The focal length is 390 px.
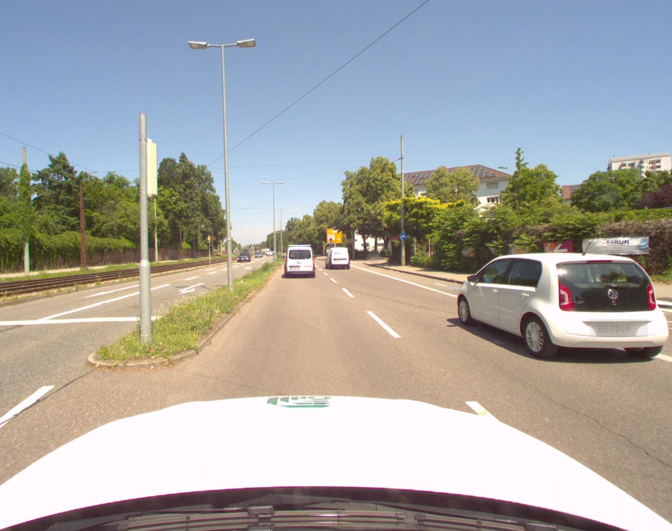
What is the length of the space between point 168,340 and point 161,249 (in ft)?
218

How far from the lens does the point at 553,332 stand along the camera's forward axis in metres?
5.57

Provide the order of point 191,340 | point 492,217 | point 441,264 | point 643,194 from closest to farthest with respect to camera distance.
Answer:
1. point 191,340
2. point 492,217
3. point 441,264
4. point 643,194

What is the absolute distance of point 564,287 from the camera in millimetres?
5439

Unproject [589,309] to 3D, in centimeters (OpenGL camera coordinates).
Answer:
(304, -51, -518)

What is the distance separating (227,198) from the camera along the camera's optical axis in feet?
43.2

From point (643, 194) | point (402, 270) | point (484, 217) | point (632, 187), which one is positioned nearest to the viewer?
point (484, 217)

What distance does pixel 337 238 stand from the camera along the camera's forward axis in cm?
7987

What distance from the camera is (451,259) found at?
25009 millimetres

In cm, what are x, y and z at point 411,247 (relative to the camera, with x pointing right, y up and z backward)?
(613, 156, -3389)

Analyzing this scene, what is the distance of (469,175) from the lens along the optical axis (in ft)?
209

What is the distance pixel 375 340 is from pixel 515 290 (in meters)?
2.32

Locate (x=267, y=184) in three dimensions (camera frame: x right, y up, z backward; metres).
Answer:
(-7.39, 8.56, -40.92)

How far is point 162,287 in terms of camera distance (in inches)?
708

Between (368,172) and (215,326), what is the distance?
5715cm

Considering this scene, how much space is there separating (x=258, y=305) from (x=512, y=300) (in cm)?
678

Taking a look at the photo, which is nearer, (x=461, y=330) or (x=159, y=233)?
(x=461, y=330)

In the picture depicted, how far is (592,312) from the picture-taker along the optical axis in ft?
17.1

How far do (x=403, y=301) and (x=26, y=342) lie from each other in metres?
9.28

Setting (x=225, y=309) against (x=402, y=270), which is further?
(x=402, y=270)

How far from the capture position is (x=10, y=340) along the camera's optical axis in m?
6.82

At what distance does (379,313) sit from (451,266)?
16.6 m

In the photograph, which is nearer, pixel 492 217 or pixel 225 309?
pixel 225 309
